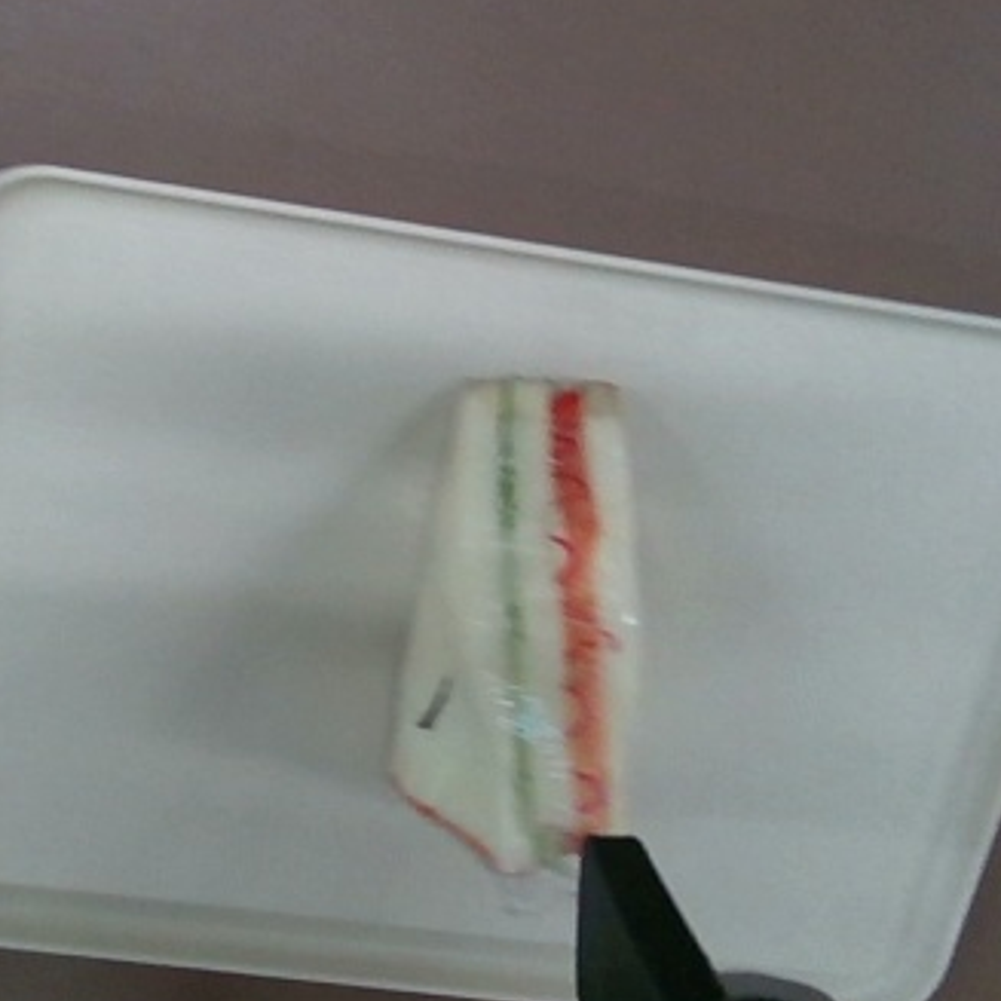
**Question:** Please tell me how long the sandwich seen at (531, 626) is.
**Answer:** 14.2 centimetres

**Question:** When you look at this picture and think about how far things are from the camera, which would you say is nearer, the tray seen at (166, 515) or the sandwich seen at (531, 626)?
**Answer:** the sandwich

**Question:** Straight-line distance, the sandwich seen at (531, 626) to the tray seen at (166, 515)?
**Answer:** 12.8 centimetres

